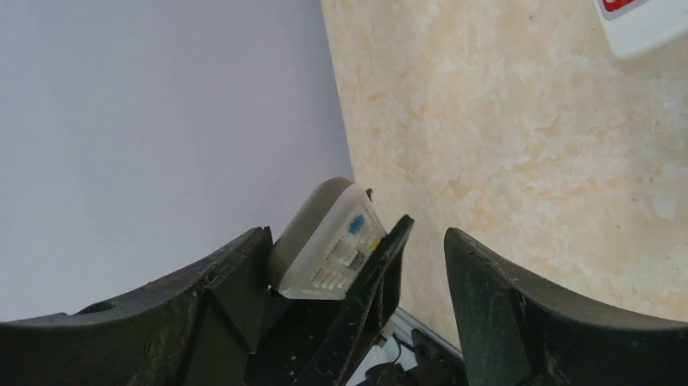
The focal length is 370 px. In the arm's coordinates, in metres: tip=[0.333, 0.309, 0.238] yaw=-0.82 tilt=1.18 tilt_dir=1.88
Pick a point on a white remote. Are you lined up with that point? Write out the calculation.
White remote: pixel (656, 6)
Where the gripper would land if lowered vertically: (676, 152)
Offset right in the picture: about -0.028 m
Offset up in the picture: about 0.083 m
Picture right, in the arm's axes = (cos(yaw), sin(yaw)) = (cos(-0.82), sin(-0.82)) = (0.682, -0.731)
Picture up, in the arm's axes = (-sin(yaw), cos(yaw)) = (0.731, 0.682)
Move = offset right * picture right + offset up * picture up = -0.028 * (0.682, -0.731) + 0.083 * (0.731, 0.682) = (0.042, 0.077) m
New position = tip + move = (0.333, 0.309) + (0.042, 0.077) = (0.375, 0.386) m
Length of the move = sqrt(0.042^2 + 0.077^2) = 0.088 m
Lined up (within 0.02 m)? 0.088 >= 0.02, so no
